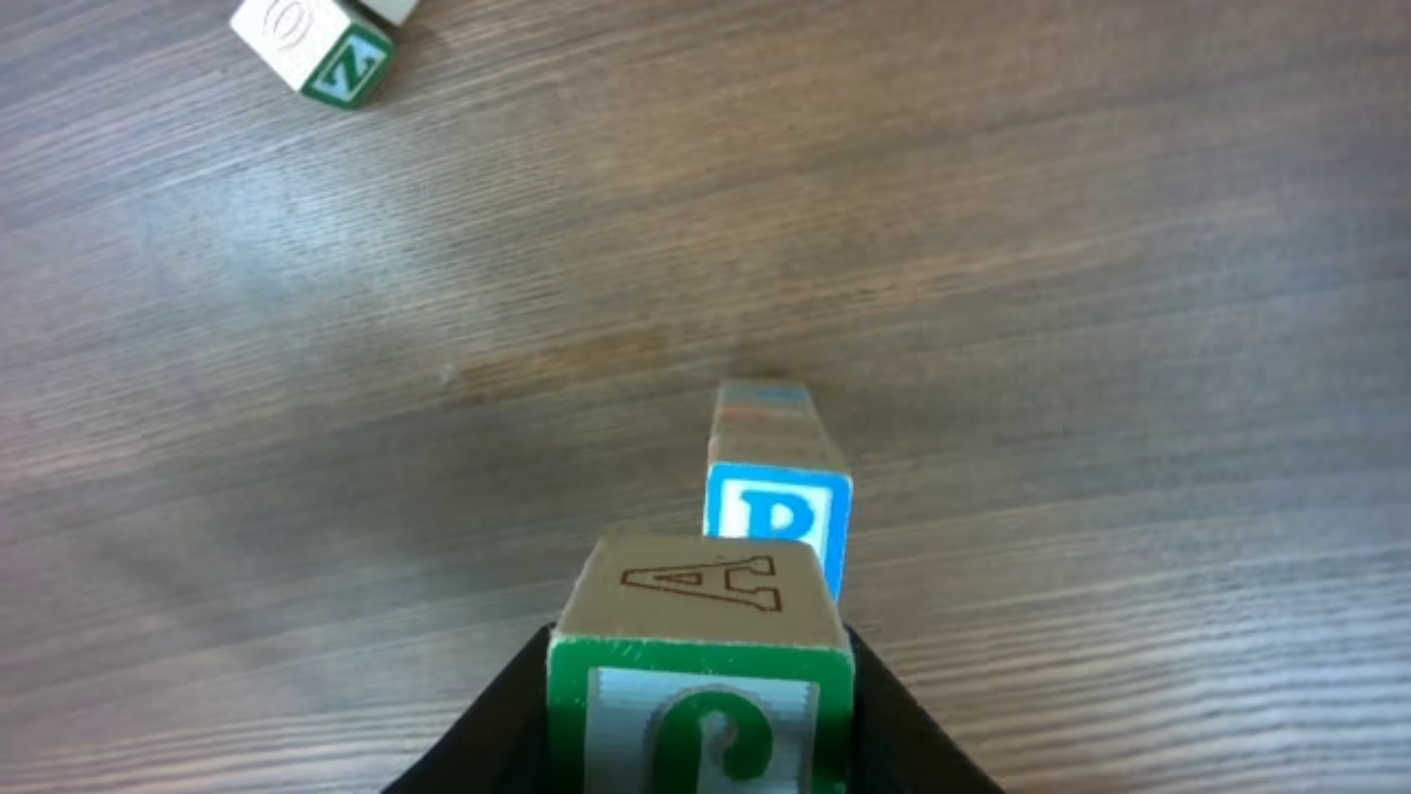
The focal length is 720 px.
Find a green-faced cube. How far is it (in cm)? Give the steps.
Pixel: (697, 649)
Opposite edges: (550, 664), (852, 664)
Apparent span = 852 - 550 = 302 px
True span: about 3.1 cm
Distance from the camera = focal length * true span / apparent span = 720 * 3.1 / 302 = 7.4 cm
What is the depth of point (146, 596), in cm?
30.1
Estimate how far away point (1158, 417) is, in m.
0.256
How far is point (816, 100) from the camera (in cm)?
24.7
